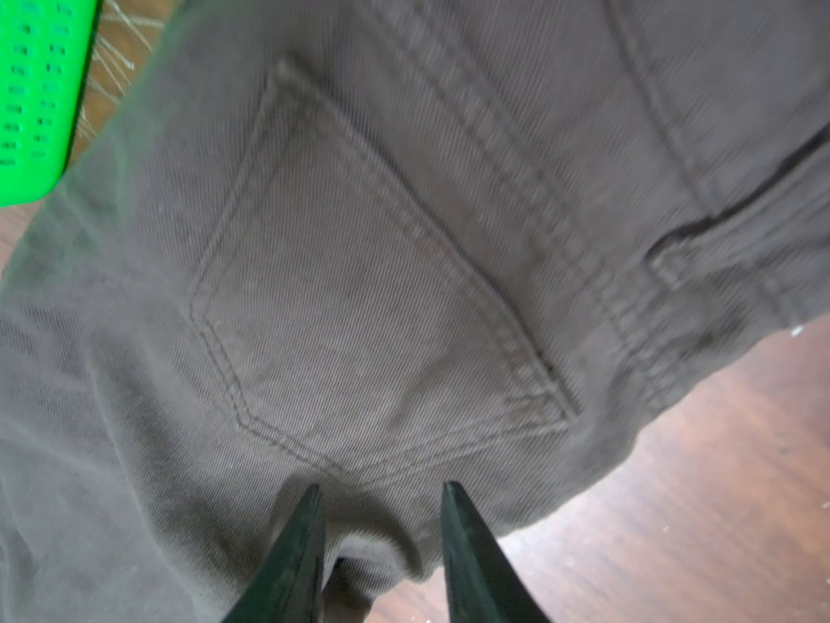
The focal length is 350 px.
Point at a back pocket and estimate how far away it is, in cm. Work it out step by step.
Position in the image: (374, 353)
Edge pixels: (234, 407), (441, 228)
Size in the image = sqrt((441 - 234)**2 + (407 - 228)**2) = 274 px
Real size ~ 11.5 cm
Depth = focal length * real size / size in the image = 350 * 11.5 / 274 = 14.7 cm
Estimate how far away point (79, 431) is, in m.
0.182
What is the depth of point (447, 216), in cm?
12.5
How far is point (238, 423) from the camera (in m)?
0.159
